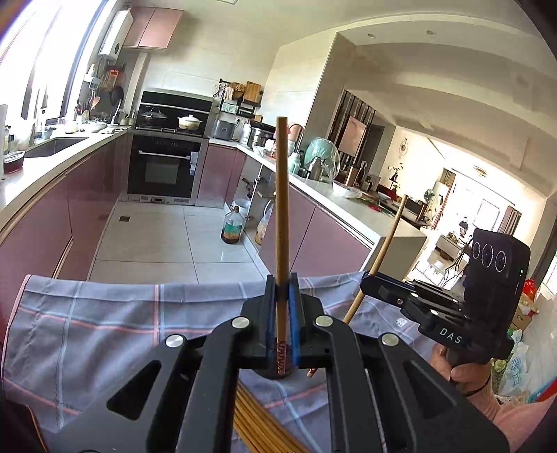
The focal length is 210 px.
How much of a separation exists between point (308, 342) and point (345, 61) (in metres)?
2.224

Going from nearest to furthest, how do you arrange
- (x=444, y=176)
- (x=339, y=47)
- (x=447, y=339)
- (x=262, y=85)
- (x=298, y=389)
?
(x=447, y=339)
(x=298, y=389)
(x=339, y=47)
(x=262, y=85)
(x=444, y=176)

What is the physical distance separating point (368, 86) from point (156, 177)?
308.1 cm

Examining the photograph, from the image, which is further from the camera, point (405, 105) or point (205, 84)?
point (405, 105)

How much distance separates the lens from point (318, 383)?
0.897ft

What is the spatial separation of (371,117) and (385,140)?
0.706 metres

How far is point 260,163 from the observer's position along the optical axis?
1813 mm

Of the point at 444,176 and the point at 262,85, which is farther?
the point at 444,176

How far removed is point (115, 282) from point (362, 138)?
162.21 inches

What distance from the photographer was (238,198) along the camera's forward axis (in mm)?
2107

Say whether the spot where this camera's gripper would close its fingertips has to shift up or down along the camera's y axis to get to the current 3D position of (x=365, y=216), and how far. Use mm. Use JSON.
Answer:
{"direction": "up", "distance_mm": 77}

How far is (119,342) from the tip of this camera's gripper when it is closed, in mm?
288

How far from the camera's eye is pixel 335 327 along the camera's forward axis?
3.13 inches

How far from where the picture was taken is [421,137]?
4.111 meters

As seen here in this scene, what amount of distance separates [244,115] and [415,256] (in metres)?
2.478

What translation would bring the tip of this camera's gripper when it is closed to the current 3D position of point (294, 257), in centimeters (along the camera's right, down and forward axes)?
(8.6, 15.8, 114.3)

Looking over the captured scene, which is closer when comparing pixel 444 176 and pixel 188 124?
pixel 188 124

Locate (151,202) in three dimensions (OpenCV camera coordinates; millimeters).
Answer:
(-1408, -252, 2038)

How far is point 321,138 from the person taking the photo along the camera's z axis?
5.560ft

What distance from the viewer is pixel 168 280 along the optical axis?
125.4cm

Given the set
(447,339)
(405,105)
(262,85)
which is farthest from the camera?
(405,105)

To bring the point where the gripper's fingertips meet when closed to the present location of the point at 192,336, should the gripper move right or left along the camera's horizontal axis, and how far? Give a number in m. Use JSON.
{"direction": "left", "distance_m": 0.139}

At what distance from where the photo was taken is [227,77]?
7.092 ft

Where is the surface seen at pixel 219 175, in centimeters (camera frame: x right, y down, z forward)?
(-66.9, -54.7, 226.8)

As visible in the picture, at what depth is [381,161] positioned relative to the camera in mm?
4184

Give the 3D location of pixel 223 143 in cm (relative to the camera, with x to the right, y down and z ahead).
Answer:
(-59.9, -85.6, 208.8)

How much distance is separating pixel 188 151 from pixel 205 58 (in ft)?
4.171
